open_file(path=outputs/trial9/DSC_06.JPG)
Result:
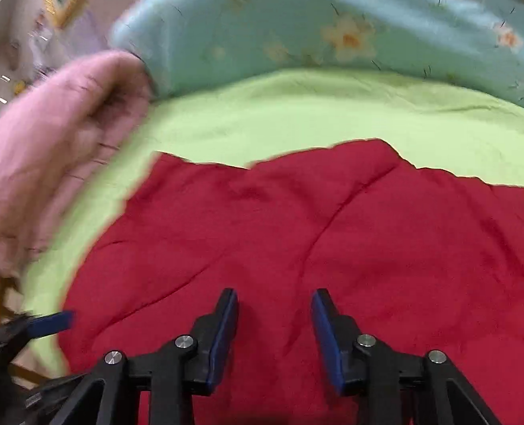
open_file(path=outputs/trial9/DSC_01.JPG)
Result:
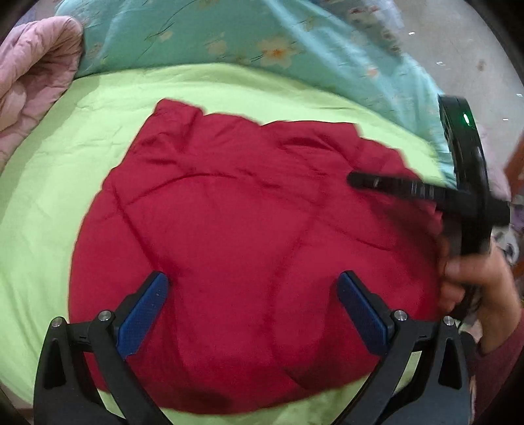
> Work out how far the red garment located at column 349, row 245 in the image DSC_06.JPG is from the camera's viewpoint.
5 in.
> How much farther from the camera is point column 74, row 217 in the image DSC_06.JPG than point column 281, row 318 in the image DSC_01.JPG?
14 in.
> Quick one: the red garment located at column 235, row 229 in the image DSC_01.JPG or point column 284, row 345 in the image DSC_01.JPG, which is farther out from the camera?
The red garment located at column 235, row 229 in the image DSC_01.JPG.
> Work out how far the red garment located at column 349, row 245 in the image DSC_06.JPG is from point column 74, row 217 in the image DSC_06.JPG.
24 in.
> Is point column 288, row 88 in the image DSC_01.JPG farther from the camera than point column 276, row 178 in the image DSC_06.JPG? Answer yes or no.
Yes.
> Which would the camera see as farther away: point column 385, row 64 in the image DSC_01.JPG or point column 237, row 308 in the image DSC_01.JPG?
Point column 385, row 64 in the image DSC_01.JPG.
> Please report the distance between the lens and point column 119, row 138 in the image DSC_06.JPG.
23 in.
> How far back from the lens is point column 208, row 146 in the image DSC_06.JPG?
17 in.
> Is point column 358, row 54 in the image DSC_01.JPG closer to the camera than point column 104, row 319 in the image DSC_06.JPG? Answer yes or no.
No.
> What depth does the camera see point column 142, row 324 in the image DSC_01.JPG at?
3 in.
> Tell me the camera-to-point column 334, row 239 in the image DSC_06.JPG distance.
5 in.
